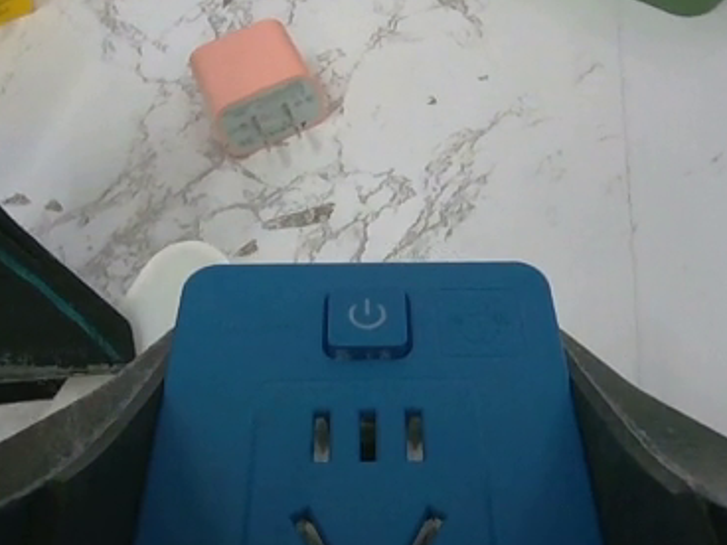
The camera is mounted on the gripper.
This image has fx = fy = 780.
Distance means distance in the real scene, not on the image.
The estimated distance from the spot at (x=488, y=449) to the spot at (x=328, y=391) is 2.4 cm.
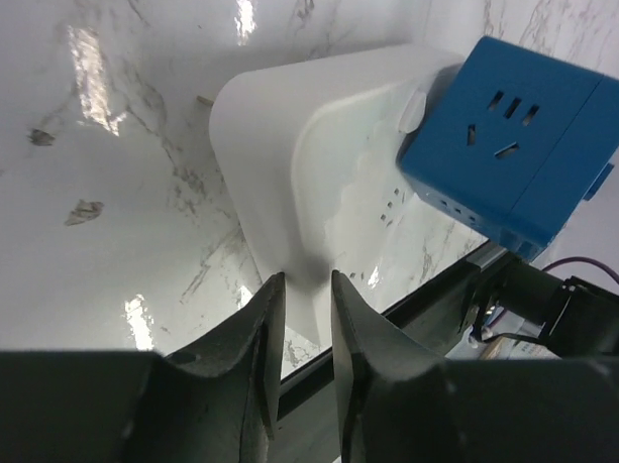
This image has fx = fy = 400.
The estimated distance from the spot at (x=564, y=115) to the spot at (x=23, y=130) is 16.0 cm.
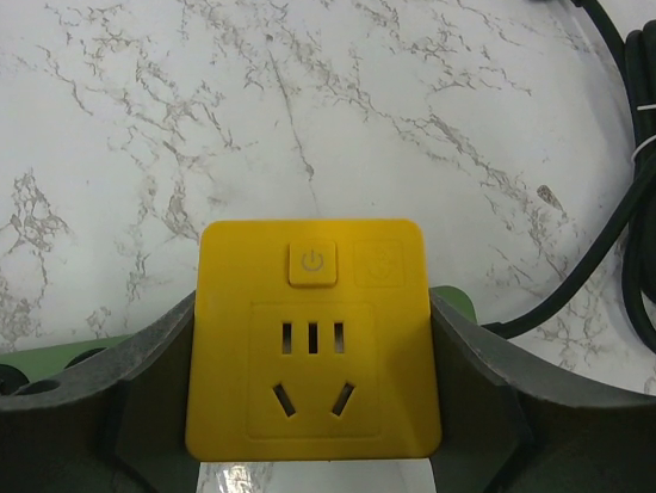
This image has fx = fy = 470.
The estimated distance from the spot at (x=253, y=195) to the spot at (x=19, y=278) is 12.8 cm.
